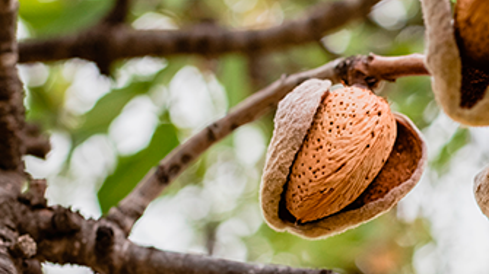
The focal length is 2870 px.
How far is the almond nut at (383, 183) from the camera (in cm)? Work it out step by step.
Edges: (264, 159), (427, 158)
True span: about 3.5 cm
Apparent span = sqrt((427 - 264)^2 + (159 - 158)^2) = 163 px
Depth = focal length * true span / apparent span = 2870 * 3.5 / 163 = 61.6 cm
